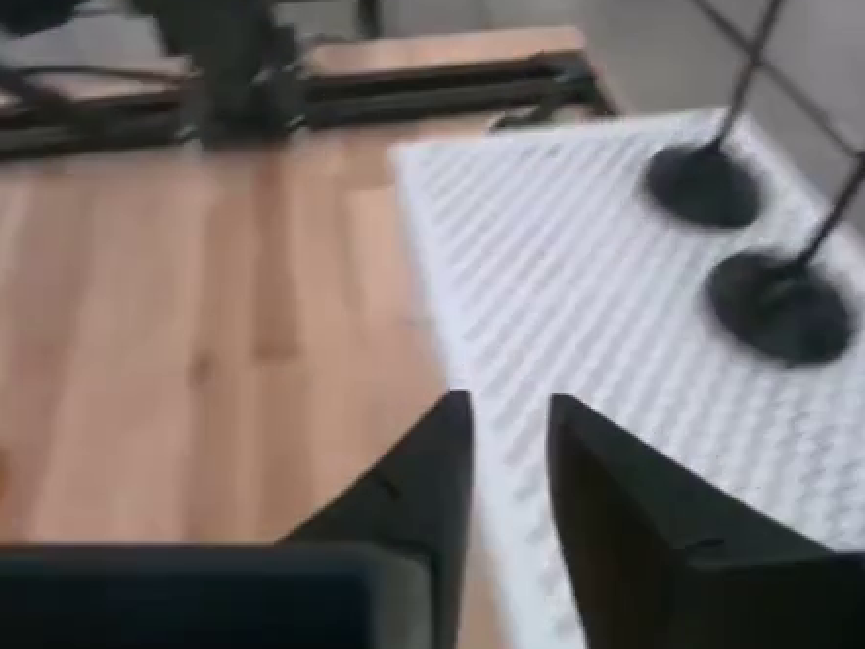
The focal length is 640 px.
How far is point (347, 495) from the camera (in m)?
0.069
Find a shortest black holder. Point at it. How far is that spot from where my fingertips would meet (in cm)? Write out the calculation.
Where the fingertips would meet: pixel (514, 421), depth: about 10.9 cm
Shortest black holder: pixel (777, 305), depth: about 28.3 cm
Ahead = object depth - fingertip depth = 28.3 - 10.9 = 17.4 cm
Right of the fingertips: about 13.5 cm
Down from the fingertips: about -2.2 cm
Distance = sqrt(ahead^2 + right^2 + down^2) = sqrt(17.4^2 + 13.5^2 + (-2.2)^2) = 22.1 cm
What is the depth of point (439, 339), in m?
0.284
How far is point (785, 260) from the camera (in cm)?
30.5
